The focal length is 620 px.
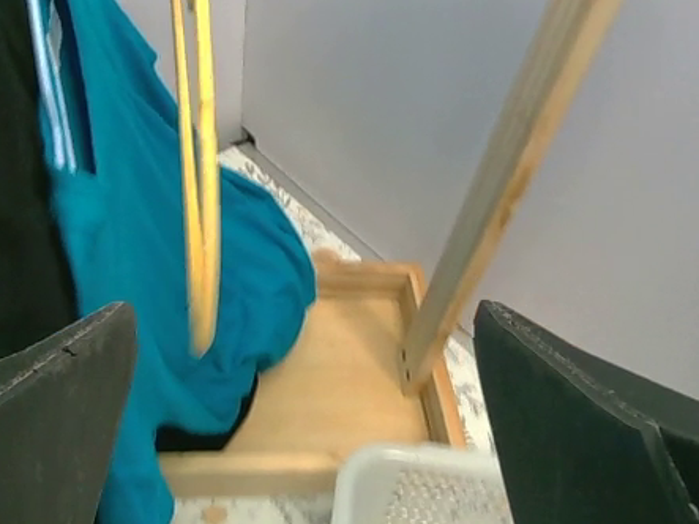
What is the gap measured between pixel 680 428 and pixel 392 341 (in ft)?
1.979

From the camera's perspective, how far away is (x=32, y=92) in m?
0.222

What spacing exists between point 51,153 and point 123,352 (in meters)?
0.128

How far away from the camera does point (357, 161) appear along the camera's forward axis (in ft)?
2.474

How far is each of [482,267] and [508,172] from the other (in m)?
0.094

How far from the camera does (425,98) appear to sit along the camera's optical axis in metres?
0.636

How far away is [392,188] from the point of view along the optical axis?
730mm

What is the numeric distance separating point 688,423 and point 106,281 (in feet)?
0.762

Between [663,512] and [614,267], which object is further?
[614,267]

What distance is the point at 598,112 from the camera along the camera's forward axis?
496 mm

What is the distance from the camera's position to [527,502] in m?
0.118

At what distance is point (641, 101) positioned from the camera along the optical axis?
46.9 cm

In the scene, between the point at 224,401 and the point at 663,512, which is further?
the point at 224,401

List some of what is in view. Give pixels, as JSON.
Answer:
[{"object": "slim yellow hanger", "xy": [194, 168]}]

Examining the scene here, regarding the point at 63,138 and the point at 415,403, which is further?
the point at 415,403

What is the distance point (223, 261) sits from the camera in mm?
556

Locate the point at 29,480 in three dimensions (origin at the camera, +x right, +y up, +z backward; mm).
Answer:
(-48, -33, -91)

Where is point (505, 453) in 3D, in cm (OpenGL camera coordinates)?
(3.2, -3.9, -13.1)
